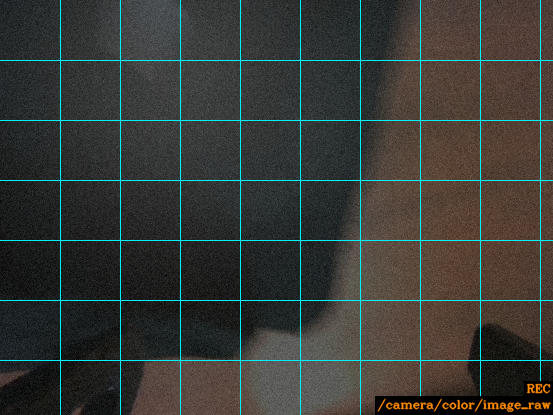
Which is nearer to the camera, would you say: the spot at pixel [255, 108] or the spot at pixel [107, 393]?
the spot at pixel [107, 393]
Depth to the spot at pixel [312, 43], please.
14.6 centimetres
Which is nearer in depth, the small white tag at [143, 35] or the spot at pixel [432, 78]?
the small white tag at [143, 35]
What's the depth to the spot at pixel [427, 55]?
16.0 centimetres
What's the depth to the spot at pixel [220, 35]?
14.3 centimetres
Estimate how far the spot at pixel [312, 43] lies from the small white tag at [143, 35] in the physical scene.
6.4 centimetres
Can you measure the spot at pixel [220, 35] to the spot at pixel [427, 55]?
9.0 centimetres
